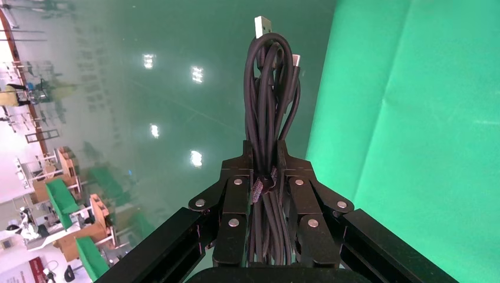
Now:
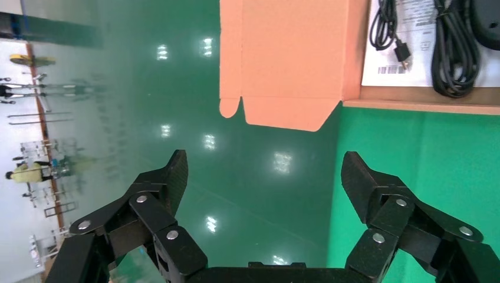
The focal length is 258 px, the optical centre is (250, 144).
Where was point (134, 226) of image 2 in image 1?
on the gripper
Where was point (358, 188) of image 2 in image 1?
on the gripper
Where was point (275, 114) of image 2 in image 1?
out of view
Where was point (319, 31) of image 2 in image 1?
out of view
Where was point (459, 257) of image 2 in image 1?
on the gripper
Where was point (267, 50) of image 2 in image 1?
out of view
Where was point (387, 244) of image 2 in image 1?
on the gripper
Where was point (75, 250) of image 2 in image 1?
on the gripper
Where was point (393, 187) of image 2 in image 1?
on the gripper
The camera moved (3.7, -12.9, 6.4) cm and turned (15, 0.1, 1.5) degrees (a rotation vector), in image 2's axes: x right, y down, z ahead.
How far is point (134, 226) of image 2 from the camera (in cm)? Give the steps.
Match in image 1: it moves with the camera, so can't triangulate
Depth ≈ 10.6 cm
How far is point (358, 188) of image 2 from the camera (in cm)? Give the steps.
Match in image 1: it moves with the camera, so can't triangulate
Depth ≈ 14.0 cm
